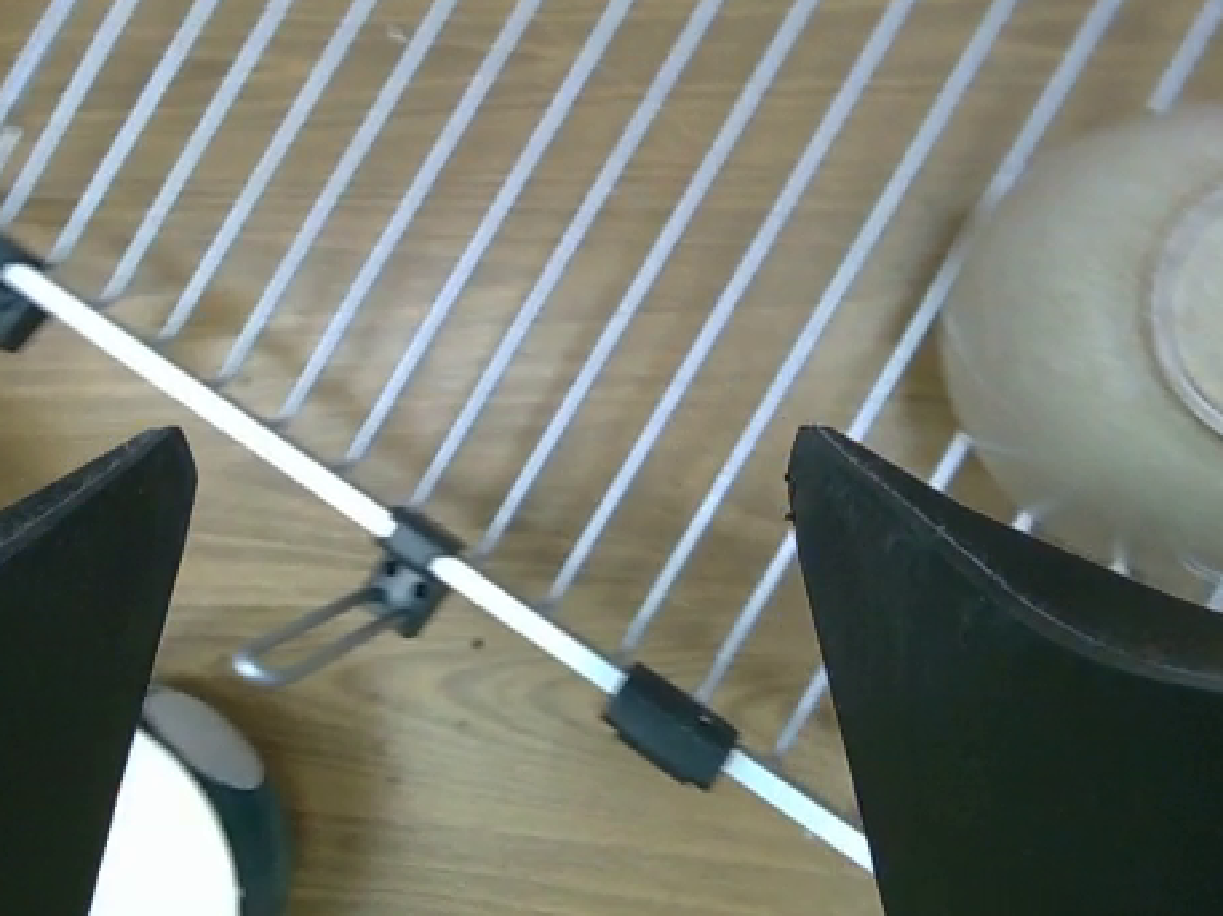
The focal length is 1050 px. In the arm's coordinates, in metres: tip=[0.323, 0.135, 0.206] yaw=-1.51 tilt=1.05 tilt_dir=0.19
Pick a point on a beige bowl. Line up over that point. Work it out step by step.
Beige bowl: pixel (1157, 319)
Where the gripper would land: (638, 475)
Gap right in the image ≈ 0.117 m
Gap up in the image ≈ 0.027 m
Image right, in the arm's axes = (cos(yaw), sin(yaw)) = (cos(-1.51), sin(-1.51)) = (0.061, -0.998)
Image up, in the arm's axes = (-sin(yaw), cos(yaw)) = (0.998, 0.061)
Move = gap right × image right + gap up × image up = 0.117 × (0.061, -0.998) + 0.027 × (0.998, 0.061) = (0.034, -0.115) m
New position = tip + move = (0.323, 0.135) + (0.034, -0.115) = (0.357, 0.020) m
Distance to move = √(0.034² + (-0.115)²) = 0.120 m
Lined up to begin with (within 0.02 m)? 0.120 ≥ 0.02, so no
